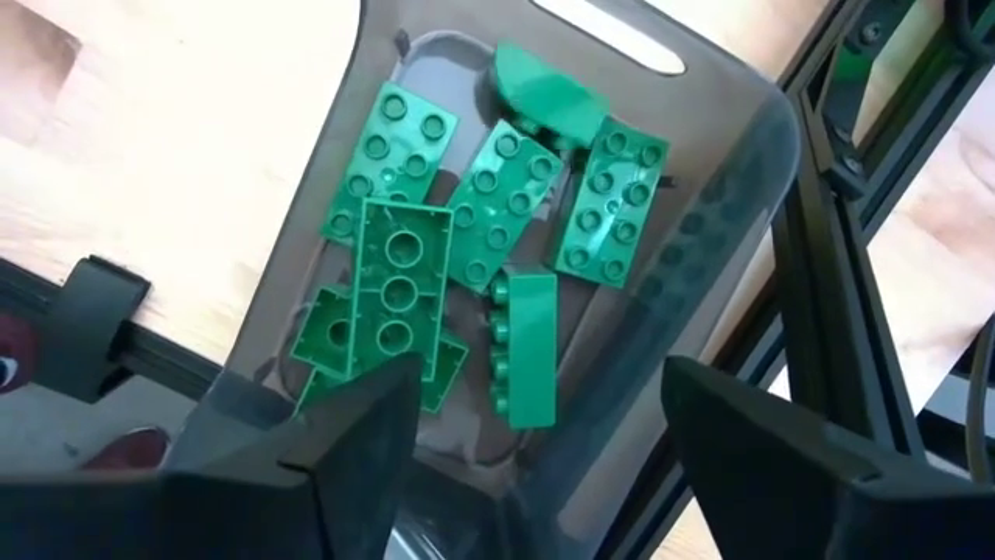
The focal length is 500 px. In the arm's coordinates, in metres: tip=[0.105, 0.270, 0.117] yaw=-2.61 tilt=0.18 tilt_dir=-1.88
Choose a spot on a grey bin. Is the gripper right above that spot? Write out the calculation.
Grey bin: at (715, 234)
Going straight down, the gripper lands at: (495, 271)
Gap right in the picture ≈ 0.093 m
Gap up in the picture ≈ 0.015 m
Picture right, in the arm's axes = (cos(yaw), sin(yaw)) = (cos(-2.61), sin(-2.61)) = (-0.862, -0.507)
Picture up, in the arm's axes = (-sin(yaw), cos(yaw)) = (0.507, -0.862)
Move = gap right * picture right + gap up * picture up = 0.093 * (-0.862, -0.507) + 0.015 * (0.507, -0.862) = (-0.073, -0.060) m
Target = tip + move = (0.105, 0.270) + (-0.073, -0.060) = (0.032, 0.210) m
Length of the move = sqrt((-0.073)^2 + (-0.060)^2) = 0.094 m
Lined up (within 0.02 m)? 0.094 >= 0.02, so no
